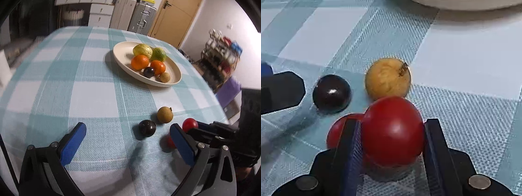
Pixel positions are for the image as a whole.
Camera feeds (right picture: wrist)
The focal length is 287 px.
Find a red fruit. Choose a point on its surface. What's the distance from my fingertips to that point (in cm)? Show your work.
Where the fingertips would meet: pixel (393, 138), depth ≈ 12.9 cm
Red fruit: pixel (393, 131), depth ≈ 11.0 cm
Ahead = object depth − fingertip depth = 11.0 − 12.9 = -1.9 cm
Right of the fingertips ≈ 0.0 cm
Down from the fingertips ≈ -0.8 cm
Total distance = √(ahead² + right² + down²) = √((-1.9)² + 0.0² + (-0.8)²) = 2.1 cm
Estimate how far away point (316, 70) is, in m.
0.236
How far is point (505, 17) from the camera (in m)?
0.191
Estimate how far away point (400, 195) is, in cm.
13.7
